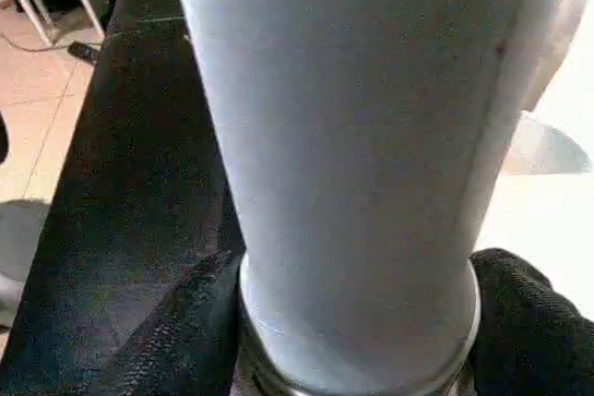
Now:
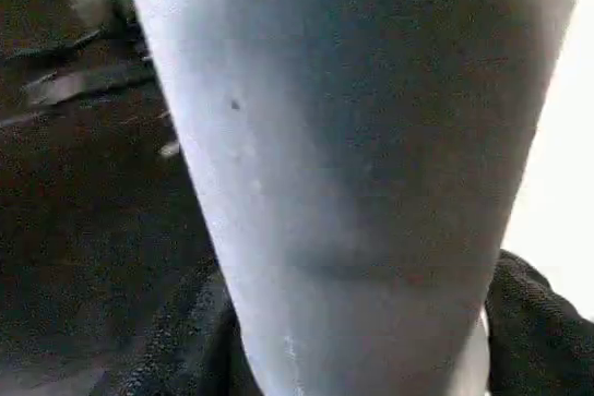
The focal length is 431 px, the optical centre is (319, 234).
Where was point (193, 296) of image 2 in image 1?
on the gripper
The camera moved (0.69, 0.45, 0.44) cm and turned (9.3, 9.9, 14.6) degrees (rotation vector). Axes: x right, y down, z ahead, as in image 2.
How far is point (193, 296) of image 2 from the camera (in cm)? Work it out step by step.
Same point in image 1: it moves with the camera, so can't triangulate
Depth ≈ 8.1 cm
